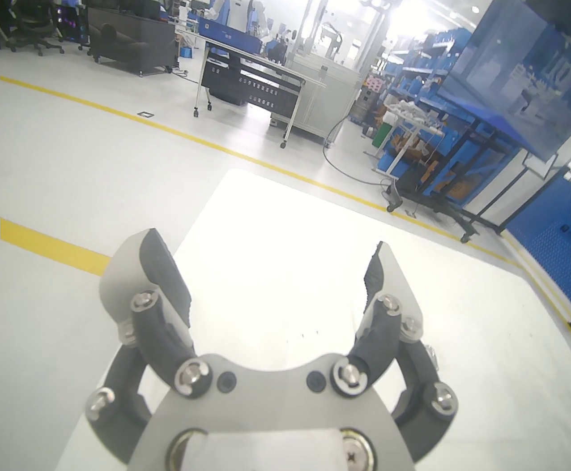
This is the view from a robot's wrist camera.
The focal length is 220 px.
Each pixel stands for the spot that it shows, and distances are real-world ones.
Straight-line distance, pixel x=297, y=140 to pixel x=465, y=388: 10.3 feet.
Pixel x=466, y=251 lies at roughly 7.4 feet from the camera.
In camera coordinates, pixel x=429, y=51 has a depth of 11.8 feet.
